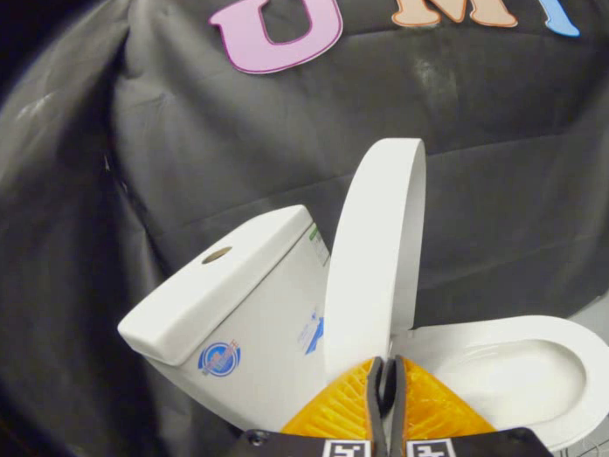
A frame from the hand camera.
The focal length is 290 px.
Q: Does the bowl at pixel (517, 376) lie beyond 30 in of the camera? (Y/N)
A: N
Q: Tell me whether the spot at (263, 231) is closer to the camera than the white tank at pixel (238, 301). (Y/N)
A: N
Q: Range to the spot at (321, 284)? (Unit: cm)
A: 47.2
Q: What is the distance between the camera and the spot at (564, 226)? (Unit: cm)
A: 58.6
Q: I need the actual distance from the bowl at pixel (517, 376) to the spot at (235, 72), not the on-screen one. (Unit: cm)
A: 94.1
